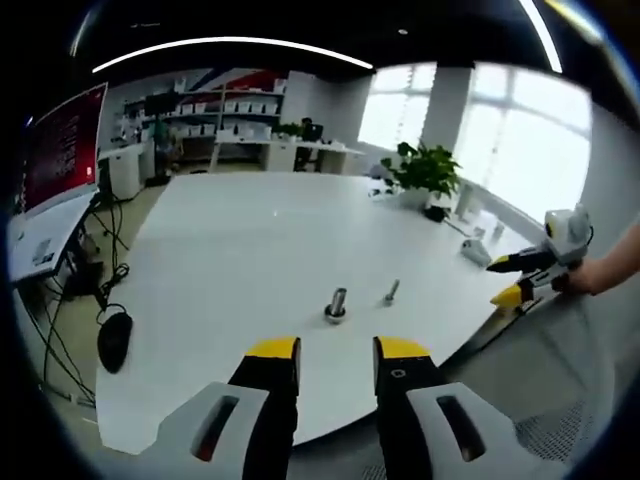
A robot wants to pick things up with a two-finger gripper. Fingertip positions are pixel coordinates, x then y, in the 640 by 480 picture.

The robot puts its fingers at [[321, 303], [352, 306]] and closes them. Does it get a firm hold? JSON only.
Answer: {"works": true}

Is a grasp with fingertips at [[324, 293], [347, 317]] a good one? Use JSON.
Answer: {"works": true}

